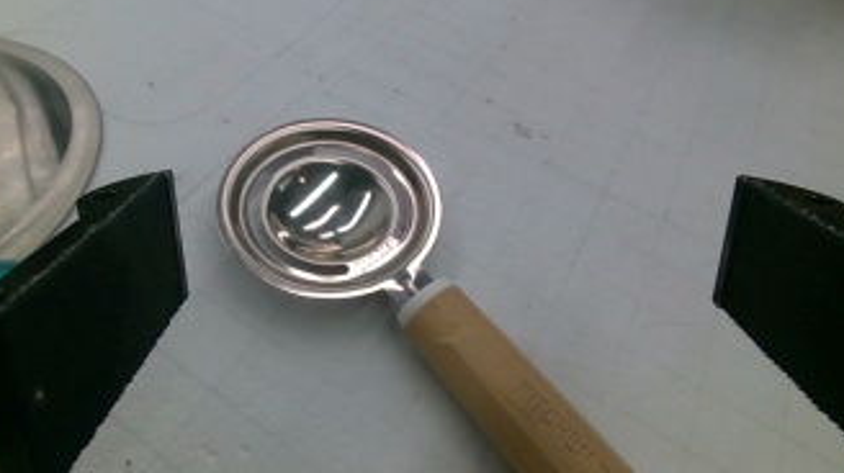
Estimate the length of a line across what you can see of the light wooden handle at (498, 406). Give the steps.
Real size ≈ 2.1 cm
Edges: (478, 426), (536, 371)
Size in the image = √((536 − 478)² + (426 − 371)²) = 80 px
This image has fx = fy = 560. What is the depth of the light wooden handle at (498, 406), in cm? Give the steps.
Depth = focal length × real size ÷ size in the image = 560 × 2.1 ÷ 80 = 14.7 cm
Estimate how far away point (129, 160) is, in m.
0.206
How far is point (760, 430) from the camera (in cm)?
16.2
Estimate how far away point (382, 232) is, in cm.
18.9
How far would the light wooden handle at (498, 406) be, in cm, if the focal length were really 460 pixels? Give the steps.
Depth = focal length × real size ÷ size in the image = 460 × 2.1 ÷ 80 = 12.1 cm
